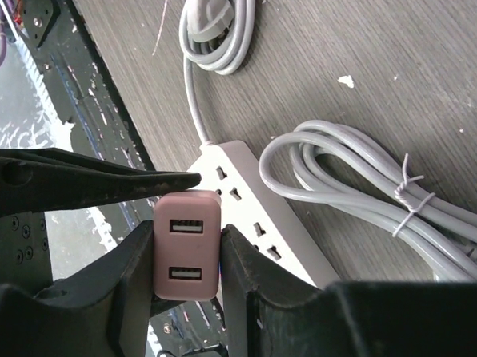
the white power strip near (x=262, y=212) horizontal offset from tool tip: Right by 5.1 cm.
measured fingertip distance to the pale pink plug near (x=185, y=268): 2.1 cm.
the white power strip near (x=262, y=212) forward distance from tips along the gripper's pointing direction: 5.8 cm.
